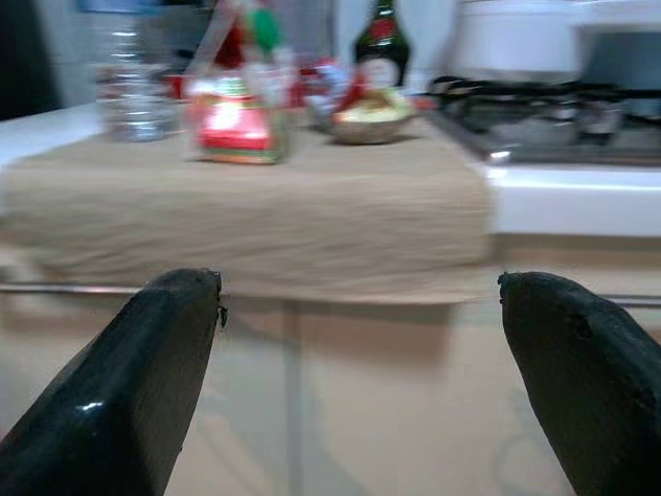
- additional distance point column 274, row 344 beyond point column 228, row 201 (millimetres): 85
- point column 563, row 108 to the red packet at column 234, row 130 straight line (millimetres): 374
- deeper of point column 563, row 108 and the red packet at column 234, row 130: point column 563, row 108
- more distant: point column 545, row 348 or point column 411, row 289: point column 411, row 289
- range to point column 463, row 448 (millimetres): 402
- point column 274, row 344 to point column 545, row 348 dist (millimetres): 292
